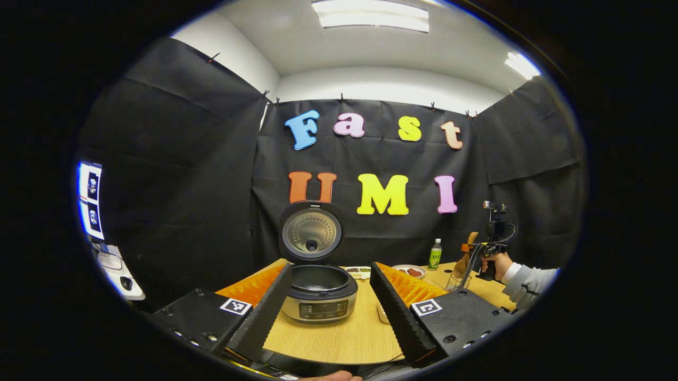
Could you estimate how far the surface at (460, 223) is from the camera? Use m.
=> about 0.915 m
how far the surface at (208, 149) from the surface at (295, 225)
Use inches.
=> about 28.4 in
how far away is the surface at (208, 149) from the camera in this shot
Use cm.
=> about 70.2 cm
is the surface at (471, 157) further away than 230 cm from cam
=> no
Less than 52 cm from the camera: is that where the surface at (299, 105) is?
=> no
